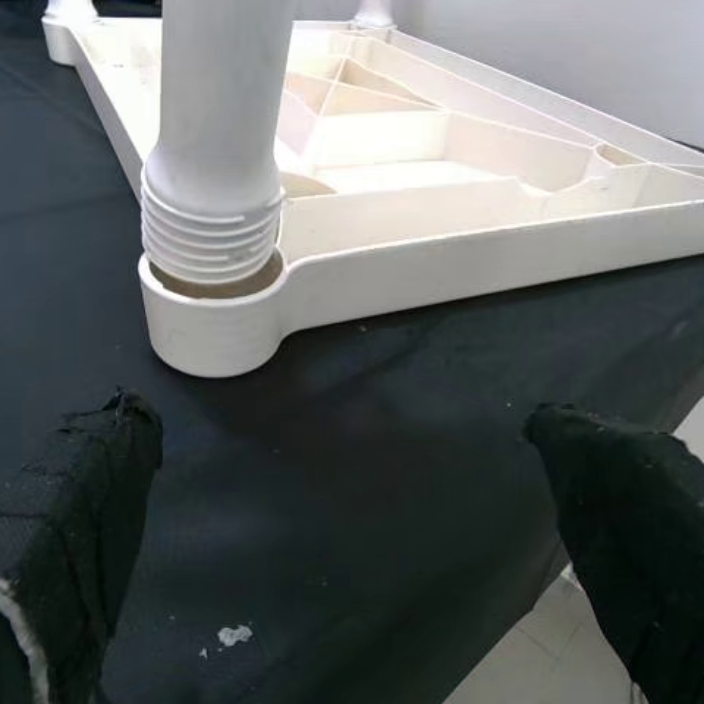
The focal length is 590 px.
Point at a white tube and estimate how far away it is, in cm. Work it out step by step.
Position in the image: (210, 184)
Edges: (158, 136), (272, 144)
Apparent size = sqrt((272 - 158)^2 + (144 - 136)^2) = 114 px
Actual size ≈ 3.6 cm
Distance from the camera = focal length * actual size / apparent size = 590 * 3.6 / 114 = 18.6 cm
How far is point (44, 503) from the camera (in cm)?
6.5
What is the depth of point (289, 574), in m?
0.175
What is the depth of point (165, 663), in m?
0.153
